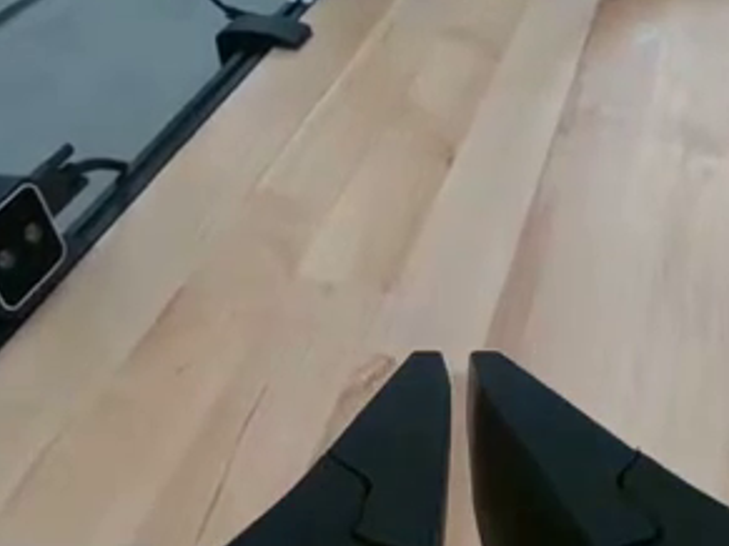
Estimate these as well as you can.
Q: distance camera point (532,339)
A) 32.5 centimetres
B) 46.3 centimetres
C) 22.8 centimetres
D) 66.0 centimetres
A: A)
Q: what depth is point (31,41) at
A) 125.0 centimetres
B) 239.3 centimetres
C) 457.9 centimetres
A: B)
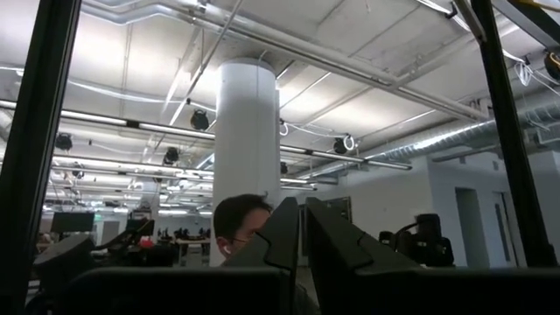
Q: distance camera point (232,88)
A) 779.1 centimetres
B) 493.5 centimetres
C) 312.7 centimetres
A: C)
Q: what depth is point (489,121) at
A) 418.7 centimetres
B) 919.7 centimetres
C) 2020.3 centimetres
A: A)
